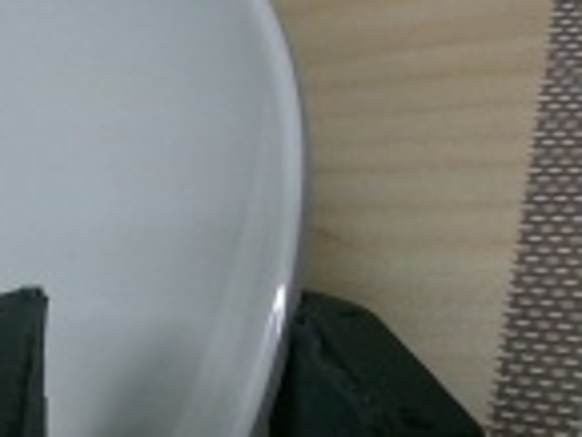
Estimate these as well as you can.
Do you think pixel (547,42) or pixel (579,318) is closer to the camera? That's pixel (579,318).
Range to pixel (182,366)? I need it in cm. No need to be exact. Looks like 12 centimetres.
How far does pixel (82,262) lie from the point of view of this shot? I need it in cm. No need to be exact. It's 15 centimetres away.
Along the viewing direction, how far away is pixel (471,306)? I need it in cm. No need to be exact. Depth: 15 centimetres.
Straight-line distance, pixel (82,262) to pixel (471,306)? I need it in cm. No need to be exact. ~6 centimetres
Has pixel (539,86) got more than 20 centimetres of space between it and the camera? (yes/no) no
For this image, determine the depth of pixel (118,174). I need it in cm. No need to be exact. Somewhere near 16 centimetres.
